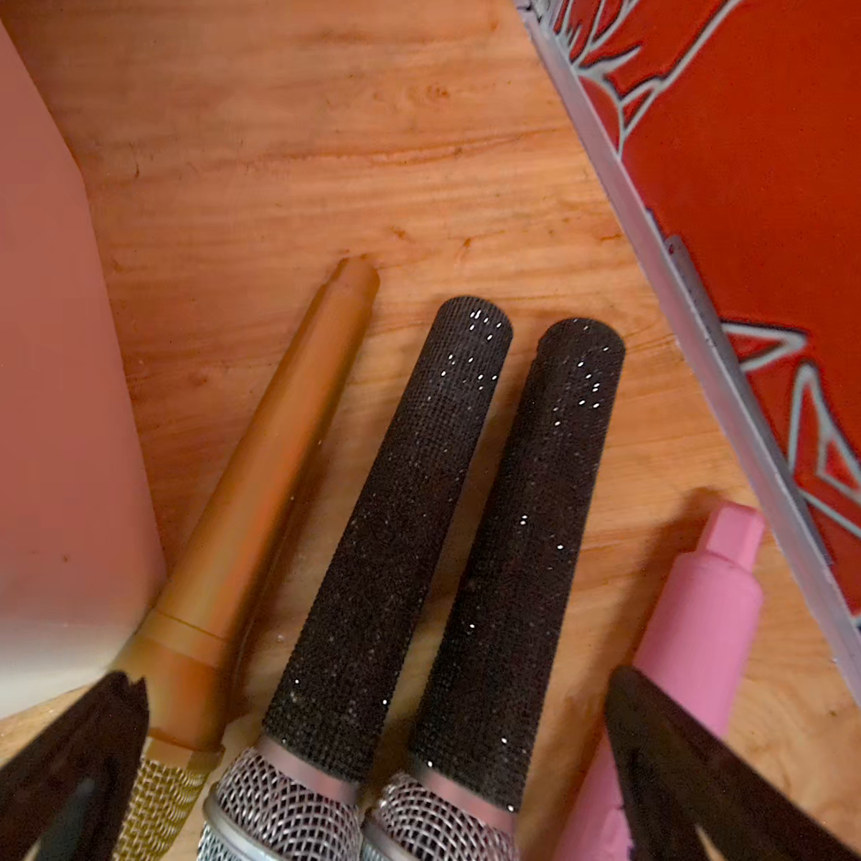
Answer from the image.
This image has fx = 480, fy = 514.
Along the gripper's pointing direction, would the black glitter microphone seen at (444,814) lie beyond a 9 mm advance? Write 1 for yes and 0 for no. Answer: 1
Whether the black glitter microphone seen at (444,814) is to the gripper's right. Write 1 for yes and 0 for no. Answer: 1
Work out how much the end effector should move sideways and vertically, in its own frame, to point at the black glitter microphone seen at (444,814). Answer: right: 22 mm, then down: 81 mm
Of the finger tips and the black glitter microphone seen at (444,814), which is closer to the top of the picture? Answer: the finger tips
